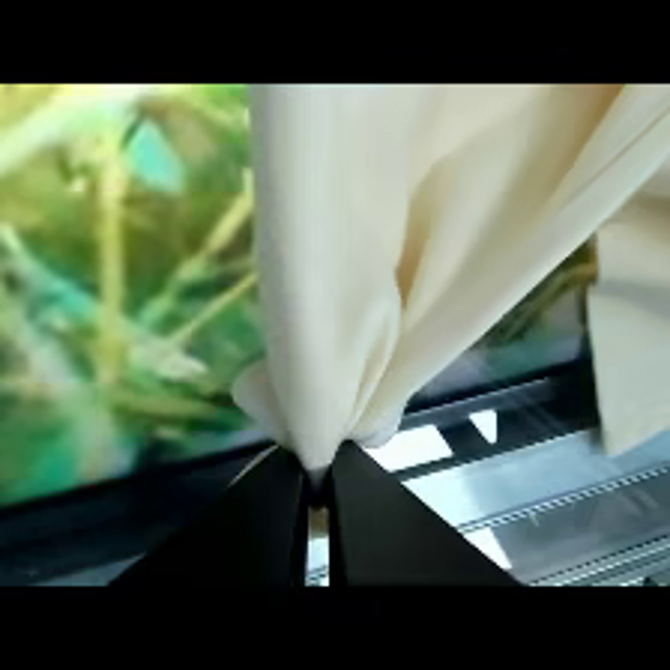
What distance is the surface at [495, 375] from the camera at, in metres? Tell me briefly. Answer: 0.318 m.
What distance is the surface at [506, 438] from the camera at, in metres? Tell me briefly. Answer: 0.328 m.
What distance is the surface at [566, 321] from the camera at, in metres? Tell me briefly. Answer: 0.315 m.
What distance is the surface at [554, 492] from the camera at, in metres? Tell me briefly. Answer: 0.346 m.
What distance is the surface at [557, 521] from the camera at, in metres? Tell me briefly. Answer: 0.356 m.
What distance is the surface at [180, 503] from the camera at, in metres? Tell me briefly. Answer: 0.291 m.
